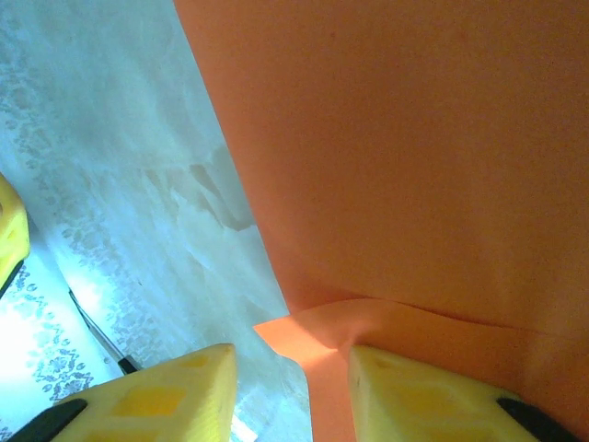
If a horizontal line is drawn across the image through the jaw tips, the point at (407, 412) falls below it.
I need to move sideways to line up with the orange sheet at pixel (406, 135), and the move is 1.7 centimeters to the right.
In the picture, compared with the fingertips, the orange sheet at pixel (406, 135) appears higher.
